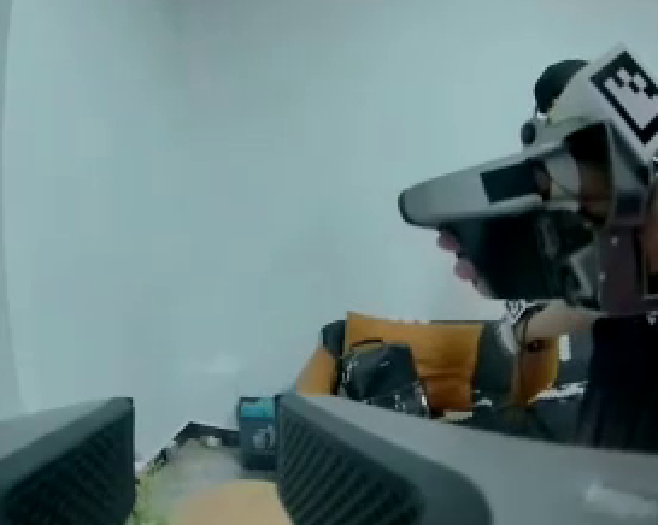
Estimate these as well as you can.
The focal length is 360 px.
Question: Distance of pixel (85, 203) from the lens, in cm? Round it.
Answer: Maybe 93 cm.

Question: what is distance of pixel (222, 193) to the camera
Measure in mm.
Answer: Its depth is about 1568 mm.

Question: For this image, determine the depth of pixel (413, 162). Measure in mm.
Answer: Estimated at 1527 mm.

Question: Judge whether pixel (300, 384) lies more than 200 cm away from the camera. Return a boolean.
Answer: false

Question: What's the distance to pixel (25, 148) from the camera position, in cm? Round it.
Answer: 67 cm, roughly.

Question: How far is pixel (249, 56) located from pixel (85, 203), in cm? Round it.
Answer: 103 cm

